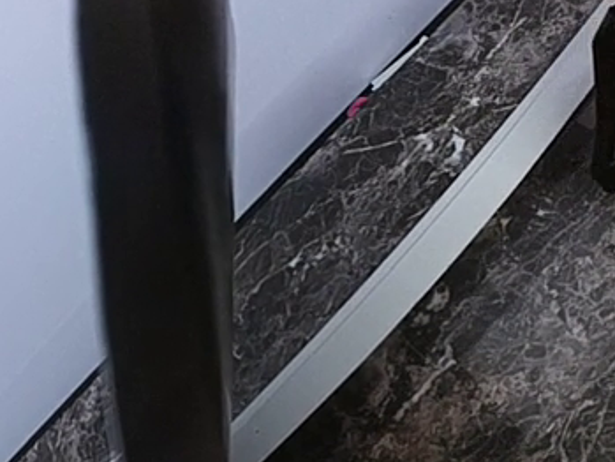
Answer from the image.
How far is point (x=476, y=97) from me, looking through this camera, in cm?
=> That's 38.8 cm.
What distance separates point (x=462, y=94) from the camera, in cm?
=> 39.7 cm.
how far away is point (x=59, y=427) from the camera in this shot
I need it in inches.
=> Around 17.0 in.
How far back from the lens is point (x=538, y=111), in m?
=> Maybe 0.351 m.
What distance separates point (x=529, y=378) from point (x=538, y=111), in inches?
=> About 6.6 in apart.
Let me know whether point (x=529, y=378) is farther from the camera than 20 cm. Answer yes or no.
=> Yes
